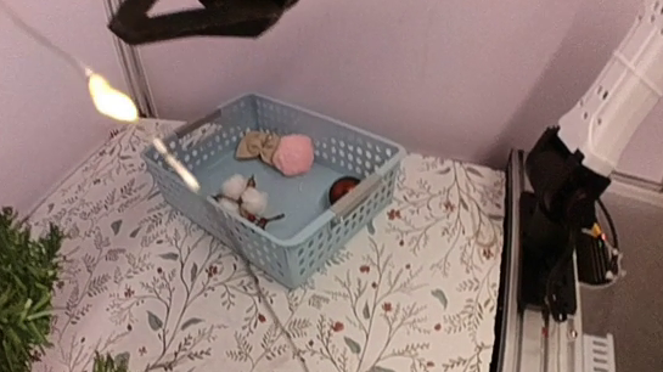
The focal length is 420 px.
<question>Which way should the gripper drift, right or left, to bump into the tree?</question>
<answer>Left.</answer>
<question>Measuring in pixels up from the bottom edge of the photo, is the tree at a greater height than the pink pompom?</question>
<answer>No.</answer>
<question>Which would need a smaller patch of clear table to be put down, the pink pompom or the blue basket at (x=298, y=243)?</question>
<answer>The pink pompom.</answer>
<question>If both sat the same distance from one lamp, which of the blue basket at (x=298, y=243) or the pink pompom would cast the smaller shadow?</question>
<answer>The pink pompom.</answer>
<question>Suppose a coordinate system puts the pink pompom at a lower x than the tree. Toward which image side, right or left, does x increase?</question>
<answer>Left.</answer>
